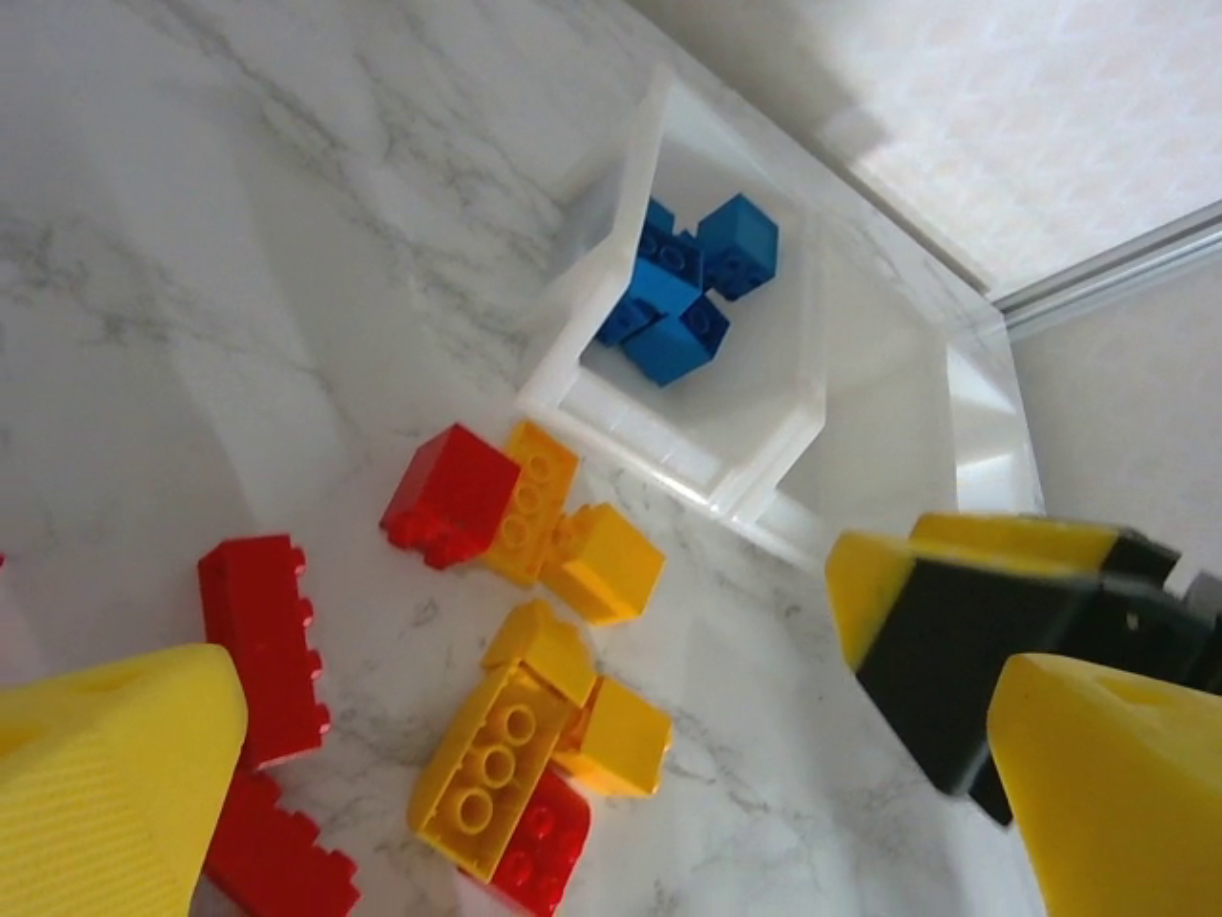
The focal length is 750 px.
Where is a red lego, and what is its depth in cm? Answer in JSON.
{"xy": [256, 616], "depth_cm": 21.1}
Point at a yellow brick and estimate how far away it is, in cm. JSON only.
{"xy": [613, 749], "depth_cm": 27.6}
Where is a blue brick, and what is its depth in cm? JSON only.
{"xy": [739, 239], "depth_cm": 37.6}
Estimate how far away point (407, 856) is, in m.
0.25
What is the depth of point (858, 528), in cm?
43.2
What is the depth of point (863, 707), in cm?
43.6
